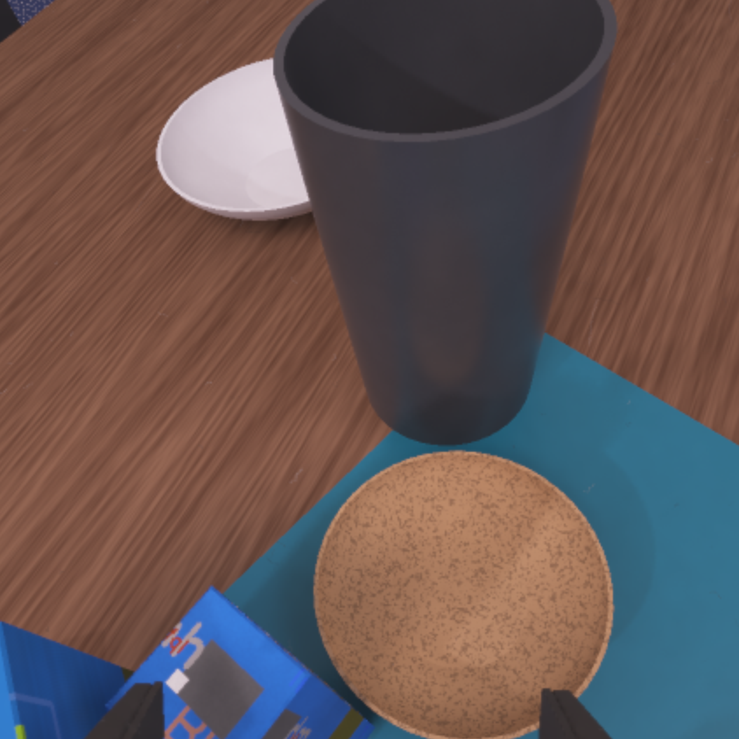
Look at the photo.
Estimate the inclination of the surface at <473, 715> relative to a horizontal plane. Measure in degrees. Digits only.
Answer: 40
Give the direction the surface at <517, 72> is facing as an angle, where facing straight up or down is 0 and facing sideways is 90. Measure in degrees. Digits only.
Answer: 88
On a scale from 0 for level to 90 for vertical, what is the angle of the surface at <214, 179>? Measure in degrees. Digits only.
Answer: 34
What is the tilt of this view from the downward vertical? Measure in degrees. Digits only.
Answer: 37
